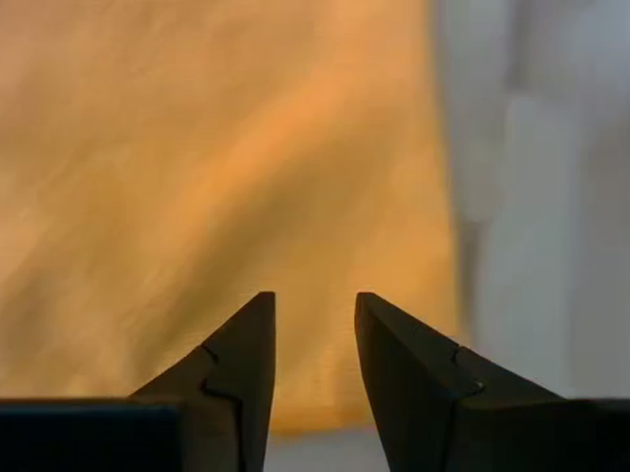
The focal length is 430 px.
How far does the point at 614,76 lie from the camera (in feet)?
0.793

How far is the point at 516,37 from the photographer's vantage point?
0.217 m

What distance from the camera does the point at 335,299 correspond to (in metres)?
0.157

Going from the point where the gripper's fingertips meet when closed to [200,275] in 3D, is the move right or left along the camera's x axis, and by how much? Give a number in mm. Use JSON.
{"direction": "left", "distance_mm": 40}

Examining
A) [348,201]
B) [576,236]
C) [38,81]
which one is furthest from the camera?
[576,236]

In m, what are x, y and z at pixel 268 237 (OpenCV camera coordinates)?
(-0.017, 0.001, 0.151)

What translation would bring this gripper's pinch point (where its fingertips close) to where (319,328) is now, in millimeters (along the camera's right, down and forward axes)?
(-1, 13, 43)

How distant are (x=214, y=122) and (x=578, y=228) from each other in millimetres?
177

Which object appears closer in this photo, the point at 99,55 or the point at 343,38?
the point at 99,55

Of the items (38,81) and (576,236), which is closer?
(38,81)

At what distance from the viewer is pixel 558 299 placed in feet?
0.655

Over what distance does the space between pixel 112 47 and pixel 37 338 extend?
0.322 feet

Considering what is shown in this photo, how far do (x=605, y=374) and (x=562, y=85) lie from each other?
142mm

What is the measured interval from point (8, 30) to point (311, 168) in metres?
0.110

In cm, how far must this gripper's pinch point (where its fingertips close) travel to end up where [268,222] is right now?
5.3

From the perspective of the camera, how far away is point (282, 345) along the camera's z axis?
147 millimetres

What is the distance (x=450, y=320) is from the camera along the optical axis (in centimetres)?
17.5

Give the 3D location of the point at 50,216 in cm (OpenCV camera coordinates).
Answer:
(-8.2, -0.6, 12.5)

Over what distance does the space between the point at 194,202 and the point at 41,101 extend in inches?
2.27

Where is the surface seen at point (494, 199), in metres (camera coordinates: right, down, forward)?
(0.079, -0.016, 0.194)

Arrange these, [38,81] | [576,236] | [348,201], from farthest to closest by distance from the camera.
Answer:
[576,236] > [348,201] > [38,81]

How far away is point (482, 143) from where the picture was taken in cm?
19.7

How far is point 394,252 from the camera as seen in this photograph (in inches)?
6.70

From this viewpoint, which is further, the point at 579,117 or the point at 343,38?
the point at 579,117

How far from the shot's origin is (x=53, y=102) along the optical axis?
0.427ft

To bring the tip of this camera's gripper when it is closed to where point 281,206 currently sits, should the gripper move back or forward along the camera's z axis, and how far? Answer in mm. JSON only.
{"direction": "forward", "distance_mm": 45}

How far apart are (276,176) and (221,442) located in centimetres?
11.9
